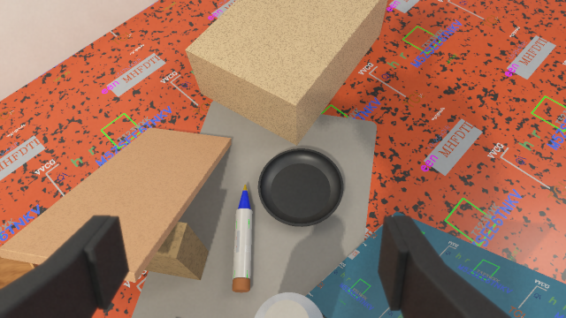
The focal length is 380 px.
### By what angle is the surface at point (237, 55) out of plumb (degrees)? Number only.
90

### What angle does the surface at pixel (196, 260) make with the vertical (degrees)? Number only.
0

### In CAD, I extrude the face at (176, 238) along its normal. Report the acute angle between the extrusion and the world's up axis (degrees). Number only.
1

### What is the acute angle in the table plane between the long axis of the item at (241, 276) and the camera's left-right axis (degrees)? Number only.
89

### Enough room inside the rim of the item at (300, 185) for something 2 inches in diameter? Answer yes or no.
yes

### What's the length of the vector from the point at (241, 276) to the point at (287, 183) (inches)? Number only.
5

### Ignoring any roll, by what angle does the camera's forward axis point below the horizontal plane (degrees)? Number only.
61

